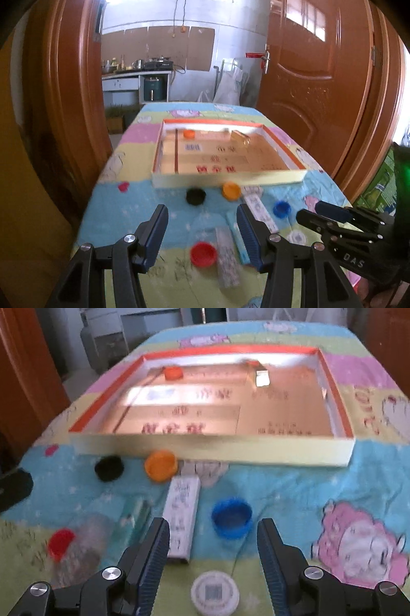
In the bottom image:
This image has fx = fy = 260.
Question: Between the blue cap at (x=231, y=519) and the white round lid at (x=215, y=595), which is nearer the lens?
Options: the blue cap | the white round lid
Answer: the white round lid

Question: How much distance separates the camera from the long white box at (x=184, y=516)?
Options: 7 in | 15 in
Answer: 7 in

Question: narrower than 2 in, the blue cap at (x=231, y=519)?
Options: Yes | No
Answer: Yes

